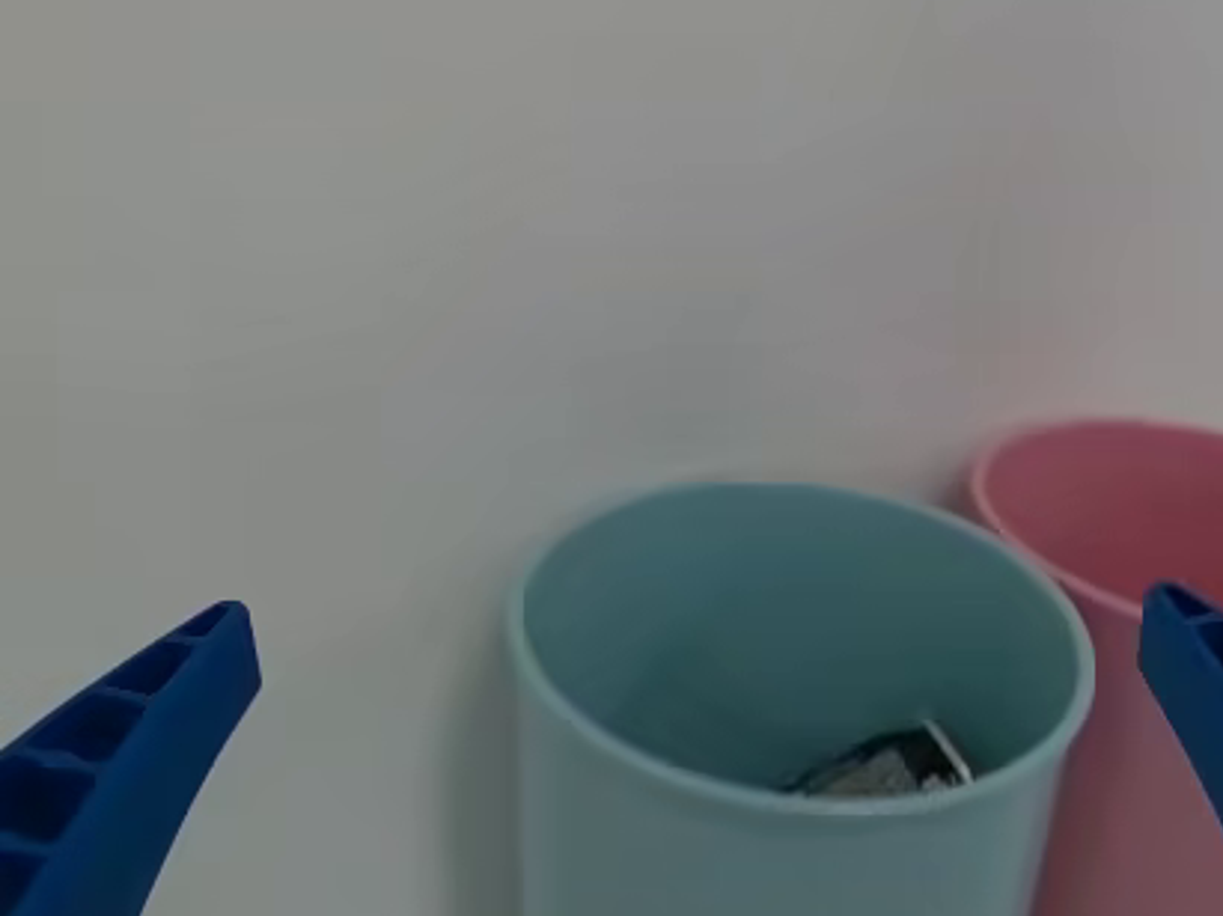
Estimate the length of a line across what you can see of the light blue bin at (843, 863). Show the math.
Actual span ≈ 13.7 cm
Edge pixels: (525, 863), (1037, 863)
Apparent span = 1037 − 525 = 512 px
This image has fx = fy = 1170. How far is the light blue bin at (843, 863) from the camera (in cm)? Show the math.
Depth = focal length × actual span ÷ apparent span = 1170 × 13.7 ÷ 512 = 31.3 cm
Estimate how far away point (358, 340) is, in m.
0.34
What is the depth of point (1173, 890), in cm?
36.9
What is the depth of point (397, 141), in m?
0.33
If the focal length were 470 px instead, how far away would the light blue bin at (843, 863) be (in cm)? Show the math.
Depth = focal length × actual span ÷ apparent span = 470 × 13.7 ÷ 512 = 12.6 cm
